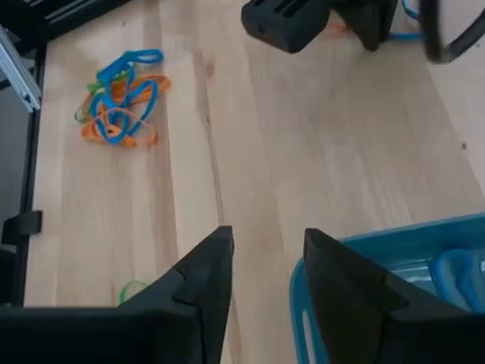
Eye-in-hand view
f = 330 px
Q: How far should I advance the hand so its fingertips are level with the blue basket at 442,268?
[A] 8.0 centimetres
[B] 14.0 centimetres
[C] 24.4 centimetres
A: [A]
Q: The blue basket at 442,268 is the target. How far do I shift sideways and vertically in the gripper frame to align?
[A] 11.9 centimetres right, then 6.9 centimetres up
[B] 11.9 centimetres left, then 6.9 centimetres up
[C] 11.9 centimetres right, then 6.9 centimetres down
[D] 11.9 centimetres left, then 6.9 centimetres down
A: [C]
